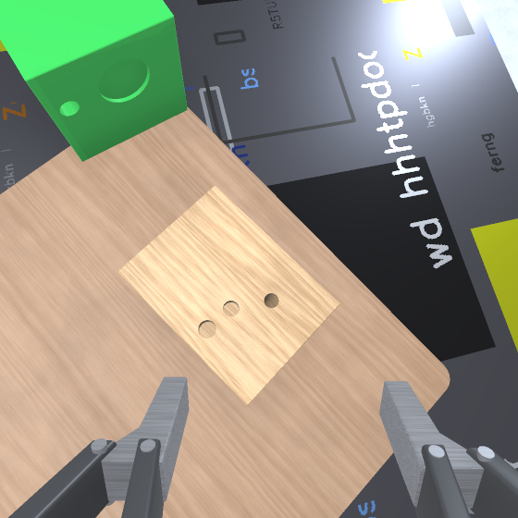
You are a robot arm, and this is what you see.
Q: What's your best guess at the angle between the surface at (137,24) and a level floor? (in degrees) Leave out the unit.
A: 0
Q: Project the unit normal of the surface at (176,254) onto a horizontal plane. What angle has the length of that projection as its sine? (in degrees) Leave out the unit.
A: 0
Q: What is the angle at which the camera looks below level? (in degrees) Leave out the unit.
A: 74
